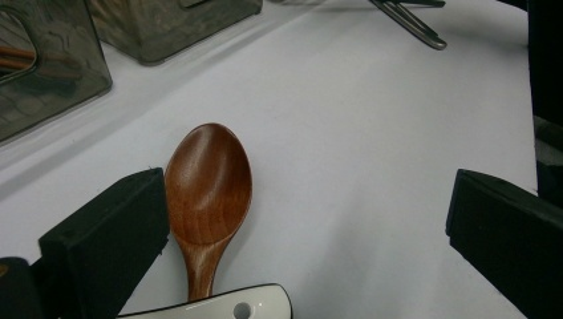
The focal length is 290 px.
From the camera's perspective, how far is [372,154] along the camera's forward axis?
0.618 ft

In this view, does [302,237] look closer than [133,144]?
Yes

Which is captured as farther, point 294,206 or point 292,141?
point 292,141

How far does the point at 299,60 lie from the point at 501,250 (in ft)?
0.70

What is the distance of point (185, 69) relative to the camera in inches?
8.45

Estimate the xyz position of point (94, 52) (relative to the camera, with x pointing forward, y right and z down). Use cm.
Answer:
(16.6, -10.8, -6.2)

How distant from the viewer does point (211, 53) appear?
0.23 meters

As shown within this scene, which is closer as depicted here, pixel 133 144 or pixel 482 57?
pixel 133 144

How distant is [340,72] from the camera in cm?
24.7

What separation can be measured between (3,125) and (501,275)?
0.697ft

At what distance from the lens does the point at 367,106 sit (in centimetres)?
22.1

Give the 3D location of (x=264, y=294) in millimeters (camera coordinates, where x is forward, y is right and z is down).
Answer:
(110, -6, 51)

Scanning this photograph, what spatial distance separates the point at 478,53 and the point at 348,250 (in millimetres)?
300

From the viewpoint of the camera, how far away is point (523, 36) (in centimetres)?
36.9

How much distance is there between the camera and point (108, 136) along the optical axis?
0.16 m

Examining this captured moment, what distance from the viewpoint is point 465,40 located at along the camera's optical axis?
1.094 ft

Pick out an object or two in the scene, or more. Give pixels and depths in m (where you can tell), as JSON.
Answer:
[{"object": "white spoon", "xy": [219, 310]}, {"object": "wooden spoon", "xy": [206, 193], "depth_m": 0.137}]

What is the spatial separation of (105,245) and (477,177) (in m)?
0.09
